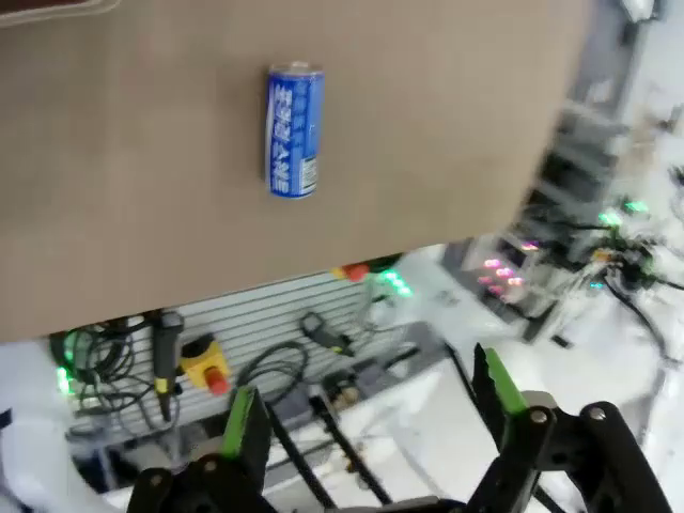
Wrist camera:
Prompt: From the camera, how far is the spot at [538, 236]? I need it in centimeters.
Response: around 237.2 centimeters

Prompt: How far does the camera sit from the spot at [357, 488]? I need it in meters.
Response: around 1.467 meters

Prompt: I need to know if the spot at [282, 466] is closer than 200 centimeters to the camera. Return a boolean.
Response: true

